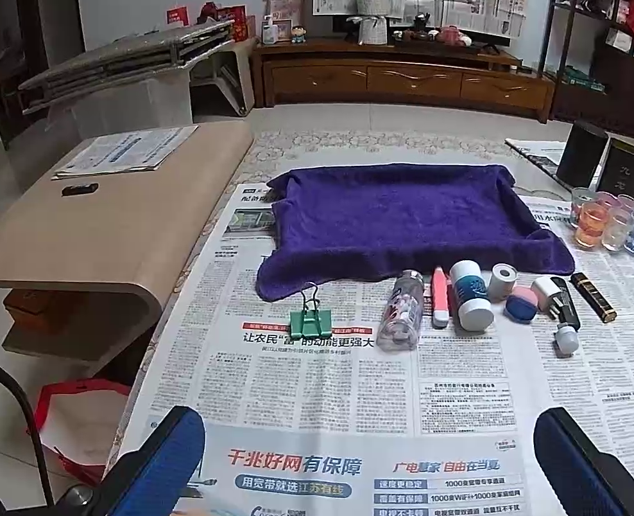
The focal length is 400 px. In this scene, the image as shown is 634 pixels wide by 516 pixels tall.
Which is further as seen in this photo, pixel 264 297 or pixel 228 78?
pixel 228 78

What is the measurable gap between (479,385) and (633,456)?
0.573ft

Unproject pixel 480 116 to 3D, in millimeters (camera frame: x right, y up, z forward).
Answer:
(948, 873, 2124)

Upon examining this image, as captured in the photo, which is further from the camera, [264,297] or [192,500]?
[264,297]

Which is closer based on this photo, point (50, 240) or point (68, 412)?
point (50, 240)

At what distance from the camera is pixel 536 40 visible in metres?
2.109

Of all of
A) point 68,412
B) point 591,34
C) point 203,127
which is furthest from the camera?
point 591,34

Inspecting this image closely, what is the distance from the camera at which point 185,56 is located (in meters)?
1.329

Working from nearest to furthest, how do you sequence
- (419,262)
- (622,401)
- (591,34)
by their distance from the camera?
1. (622,401)
2. (419,262)
3. (591,34)

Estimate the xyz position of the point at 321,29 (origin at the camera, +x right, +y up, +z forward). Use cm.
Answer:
(-1.9, 144.0, 219.9)

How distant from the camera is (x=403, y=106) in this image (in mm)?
2217

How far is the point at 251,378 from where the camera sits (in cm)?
35.4

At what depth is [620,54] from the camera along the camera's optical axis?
179.1 centimetres

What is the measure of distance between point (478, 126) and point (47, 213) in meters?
2.072

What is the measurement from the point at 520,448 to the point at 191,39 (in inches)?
64.70

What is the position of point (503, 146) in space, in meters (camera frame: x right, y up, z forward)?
(0.391, 0.250, 0.758)

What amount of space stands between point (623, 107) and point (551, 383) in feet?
9.140

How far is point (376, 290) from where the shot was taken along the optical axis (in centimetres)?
43.4

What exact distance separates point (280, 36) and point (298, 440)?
7.907ft

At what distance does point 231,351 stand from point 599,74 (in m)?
3.001

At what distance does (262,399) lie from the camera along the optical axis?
336 mm

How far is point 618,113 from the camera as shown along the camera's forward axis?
2030 millimetres

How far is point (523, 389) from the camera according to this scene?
318 mm
